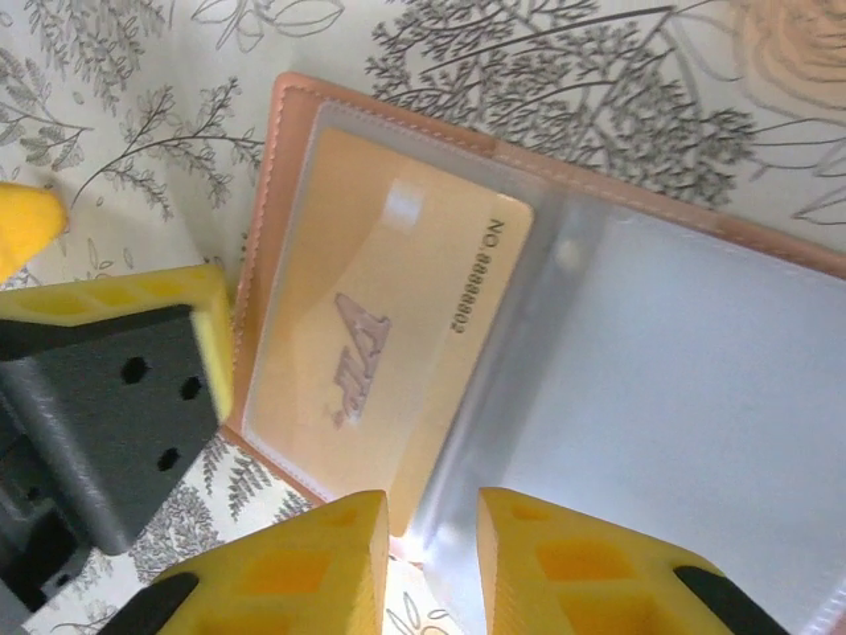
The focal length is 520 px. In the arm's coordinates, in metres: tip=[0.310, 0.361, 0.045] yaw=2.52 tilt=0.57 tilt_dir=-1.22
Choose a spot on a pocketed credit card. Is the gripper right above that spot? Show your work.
Pocketed credit card: pixel (398, 263)
Going straight down, the gripper lands at: (493, 455)
Error right in the image ≈ -0.023 m
Error up in the image ≈ 0.045 m
Image right, in the arm's axes = (cos(yaw), sin(yaw)) = (cos(2.52), sin(2.52)) = (-0.813, 0.582)
Image up, in the arm's axes = (-sin(yaw), cos(yaw)) = (-0.582, -0.813)
Move = error right × image right + error up × image up = -0.023 × (-0.813, 0.582) + 0.045 × (-0.582, -0.813) = (-0.007, -0.050) m
Target = tip + move = (0.310, 0.361) + (-0.007, -0.050) = (0.303, 0.311) m
Length of the move = √((-0.007)² + (-0.050)²) = 0.050 m
Lined up (within 0.02 m)? 0.050 ≥ 0.02, so no
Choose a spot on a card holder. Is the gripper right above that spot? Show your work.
Card holder: pixel (644, 377)
Going straight down, the gripper lands at: (493, 455)
Error right in the image ≈ 0.032 m
Error up in the image ≈ 0.022 m
Image right, in the arm's axes = (cos(yaw), sin(yaw)) = (cos(2.52), sin(2.52)) = (-0.813, 0.582)
Image up, in the arm's axes = (-sin(yaw), cos(yaw)) = (-0.582, -0.813)
Move = error right × image right + error up × image up = 0.032 × (-0.813, 0.582) + 0.022 × (-0.582, -0.813) = (-0.039, 0.001) m
Target = tip + move = (0.310, 0.361) + (-0.039, 0.001) = (0.271, 0.362) m
Length of the move = √((-0.039)² + 0.001²) = 0.039 m
Lined up (within 0.02 m)? 0.039 ≥ 0.02, so no
